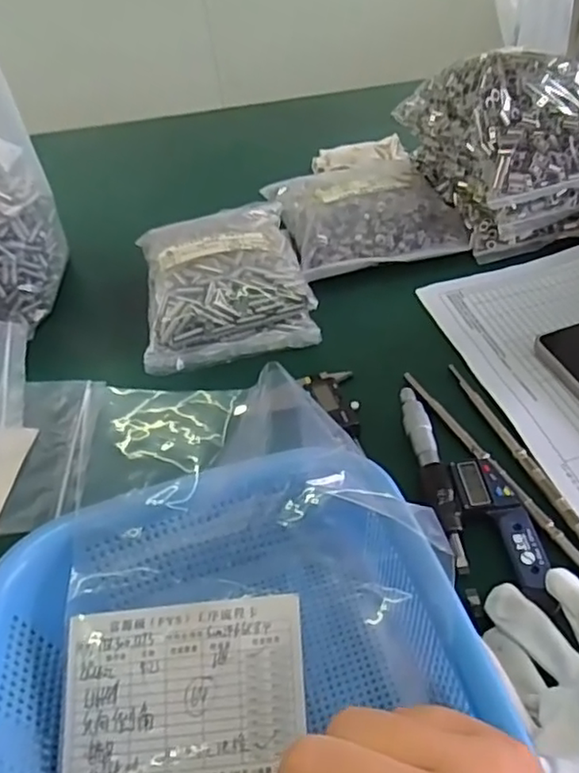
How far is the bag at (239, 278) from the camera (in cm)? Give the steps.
Opposite edges: (149, 334), (317, 299)
Actual span ≈ 15.4 cm
Apparent span = √((317 − 149)² + (334 − 299)²) = 172 px
Focal length ≈ 630 px
Depth = focal length × actual span / apparent span = 630 × 15.4 / 172 = 56.4 cm
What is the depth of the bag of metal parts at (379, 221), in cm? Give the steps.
Opposite edges: (262, 189), (470, 248)
Actual span ≈ 22.7 cm
Apparent span = √((470 − 262)² + (248 − 189)²) = 216 px
Depth = focal length × actual span / apparent span = 630 × 22.7 / 216 = 66.2 cm
